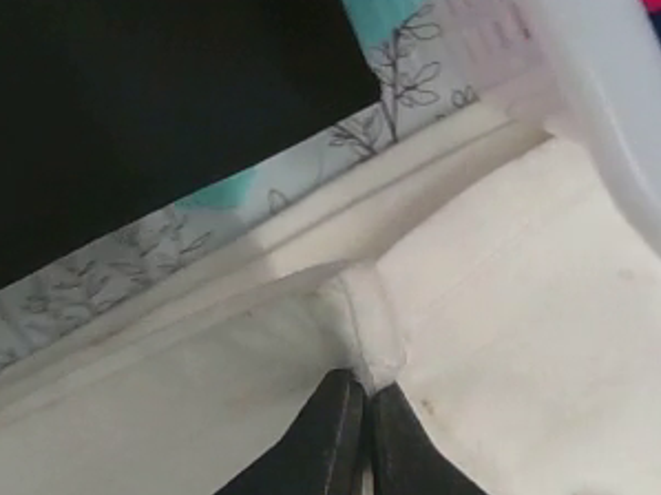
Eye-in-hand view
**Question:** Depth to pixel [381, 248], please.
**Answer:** 0.194 m.

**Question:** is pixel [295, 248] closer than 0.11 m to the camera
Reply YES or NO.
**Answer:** NO.

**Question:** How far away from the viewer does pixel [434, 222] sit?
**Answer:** 0.190 m.

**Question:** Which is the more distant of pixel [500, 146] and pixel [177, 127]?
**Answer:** Pixel [500, 146].

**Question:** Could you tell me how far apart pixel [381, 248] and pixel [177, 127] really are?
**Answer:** 0.055 m.

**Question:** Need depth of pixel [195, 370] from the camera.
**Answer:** 0.176 m.

